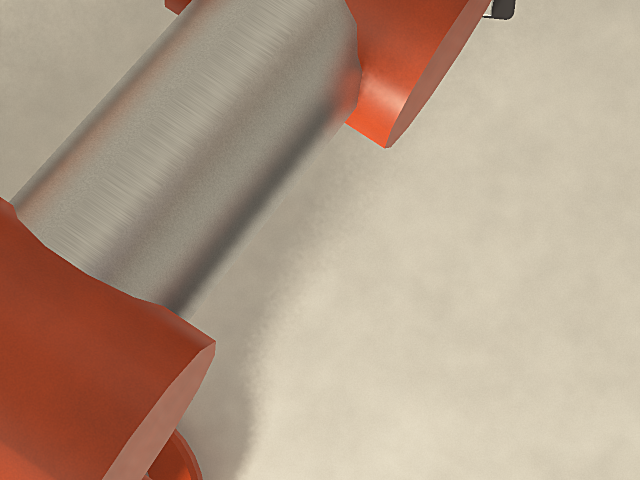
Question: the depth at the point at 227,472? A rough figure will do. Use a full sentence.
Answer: The point at 227,472 has a depth from the camera of 103 cm.

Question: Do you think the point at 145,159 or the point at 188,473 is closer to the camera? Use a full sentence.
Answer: Comparing the point at 145,159 and the point at 188,473, the smaller distance from the camera belongs to the point at 145,159.

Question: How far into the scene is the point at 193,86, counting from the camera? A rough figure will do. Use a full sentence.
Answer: The camera sees the point at 193,86 at a depth of 58 cm.

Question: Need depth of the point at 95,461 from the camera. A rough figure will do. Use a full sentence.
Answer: From the viewpoint of this photo, the point at 95,461 is 50 cm away.

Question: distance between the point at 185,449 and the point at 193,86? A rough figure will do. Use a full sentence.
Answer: A string stretched from the point at 185,449 to the point at 193,86 would measure 47 cm.

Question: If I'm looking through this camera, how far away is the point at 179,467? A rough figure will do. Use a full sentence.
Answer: The range from the camera to the point at 179,467 is 100 cm.

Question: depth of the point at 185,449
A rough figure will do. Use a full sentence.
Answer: From where the picture was taken, the point at 185,449 is about 100 cm away.

